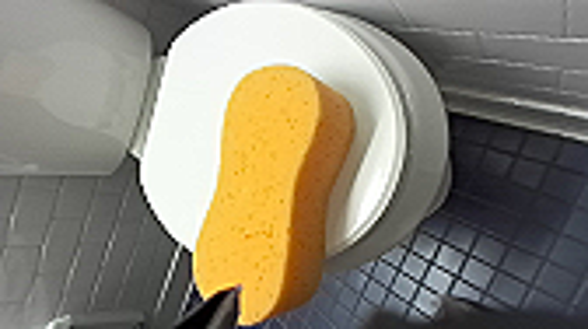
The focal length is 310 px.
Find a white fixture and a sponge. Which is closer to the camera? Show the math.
White fixture: at (78, 68), depth ~ 49.3 cm
Sponge: at (288, 127), depth ~ 26.0 cm
Compare the depths: 26.0 < 49.3
Answer: sponge
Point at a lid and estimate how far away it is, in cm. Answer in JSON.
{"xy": [253, 36], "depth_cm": 41.6}
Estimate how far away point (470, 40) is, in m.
0.38
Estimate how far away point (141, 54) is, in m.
0.59
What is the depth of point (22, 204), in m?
0.71
